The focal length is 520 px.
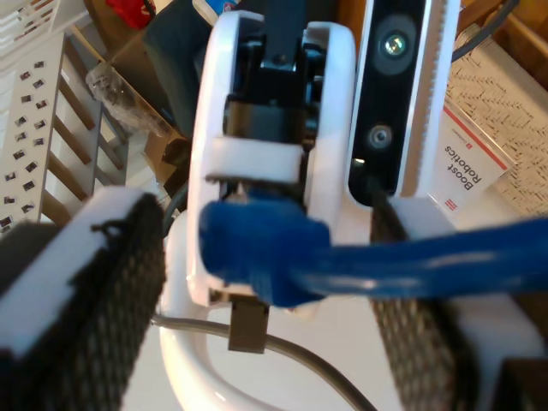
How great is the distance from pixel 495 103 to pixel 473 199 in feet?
1.07

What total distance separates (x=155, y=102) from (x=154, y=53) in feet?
5.23

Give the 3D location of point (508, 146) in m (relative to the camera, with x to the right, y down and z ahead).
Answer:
(0.619, -0.155, 1.429)

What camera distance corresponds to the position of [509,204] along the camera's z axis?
1582 millimetres

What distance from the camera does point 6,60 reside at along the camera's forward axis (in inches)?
159.86

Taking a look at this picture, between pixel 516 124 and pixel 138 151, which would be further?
pixel 138 151

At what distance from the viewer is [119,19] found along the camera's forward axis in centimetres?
373.1

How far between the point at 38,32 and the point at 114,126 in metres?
1.14

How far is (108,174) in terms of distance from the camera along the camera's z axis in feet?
17.10

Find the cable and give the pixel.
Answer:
(410, 253)

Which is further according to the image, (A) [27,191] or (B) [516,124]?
(A) [27,191]

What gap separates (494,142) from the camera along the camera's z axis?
4.789 ft

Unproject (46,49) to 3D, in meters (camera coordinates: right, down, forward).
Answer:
(-1.770, -1.171, 3.980)

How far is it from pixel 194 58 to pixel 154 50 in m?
0.16

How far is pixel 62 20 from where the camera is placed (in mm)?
4076

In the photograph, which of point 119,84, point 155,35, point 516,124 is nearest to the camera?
point 516,124

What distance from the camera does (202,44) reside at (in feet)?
6.76

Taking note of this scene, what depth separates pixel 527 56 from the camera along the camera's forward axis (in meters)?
1.46
